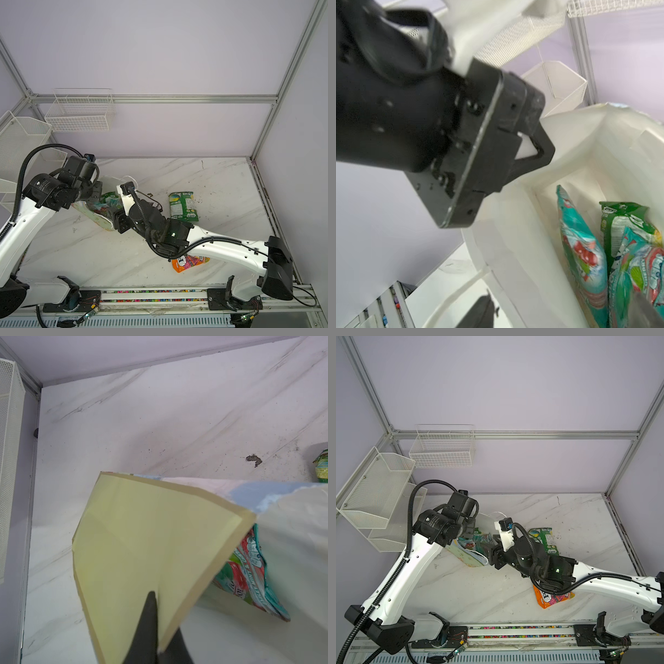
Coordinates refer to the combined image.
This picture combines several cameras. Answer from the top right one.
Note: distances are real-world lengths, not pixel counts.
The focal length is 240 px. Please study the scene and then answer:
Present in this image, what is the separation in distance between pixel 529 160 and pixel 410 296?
52.0 cm

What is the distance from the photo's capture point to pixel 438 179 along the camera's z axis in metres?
0.114

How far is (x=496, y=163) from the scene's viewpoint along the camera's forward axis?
10.4cm

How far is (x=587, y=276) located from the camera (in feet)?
0.780

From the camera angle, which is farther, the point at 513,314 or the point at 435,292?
the point at 435,292

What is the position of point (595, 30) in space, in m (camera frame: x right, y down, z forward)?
(0.268, -0.350, 0.625)

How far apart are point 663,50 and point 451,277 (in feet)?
2.261

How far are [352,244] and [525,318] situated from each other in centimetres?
50.1

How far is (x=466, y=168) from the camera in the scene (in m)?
0.099

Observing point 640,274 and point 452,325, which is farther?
point 452,325

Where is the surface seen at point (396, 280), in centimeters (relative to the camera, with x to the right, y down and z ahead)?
(-23.3, 25.8, 62.4)

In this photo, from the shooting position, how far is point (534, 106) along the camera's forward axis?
0.104 metres

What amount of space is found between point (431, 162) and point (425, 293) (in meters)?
0.521

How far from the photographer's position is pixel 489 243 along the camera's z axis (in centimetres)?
18.7

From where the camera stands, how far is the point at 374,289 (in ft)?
1.985

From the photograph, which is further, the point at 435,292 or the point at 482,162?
the point at 435,292

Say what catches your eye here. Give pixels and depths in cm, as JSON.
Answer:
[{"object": "green bag", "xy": [622, 218], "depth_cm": 24.4}]

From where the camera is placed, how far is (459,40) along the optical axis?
108 mm
